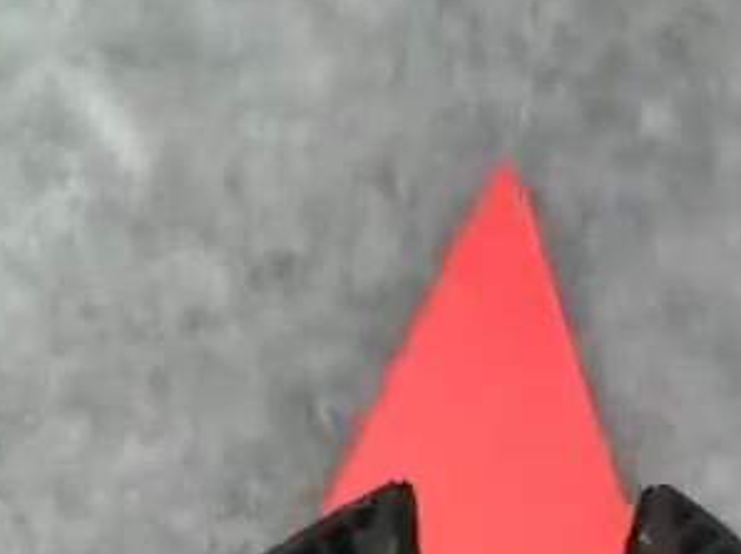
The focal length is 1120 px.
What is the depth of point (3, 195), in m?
0.163
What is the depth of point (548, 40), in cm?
16.1
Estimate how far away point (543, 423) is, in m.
0.168
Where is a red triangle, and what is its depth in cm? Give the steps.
Location: (488, 406)
Opposite edges: (347, 452), (583, 375)
Span in pixels = √((583 − 347)² + (452 − 375)²) = 248 px
Real span ≈ 3.8 cm
Distance = focal length × real span ÷ span in pixels = 1120 × 3.8 ÷ 248 = 17.2 cm
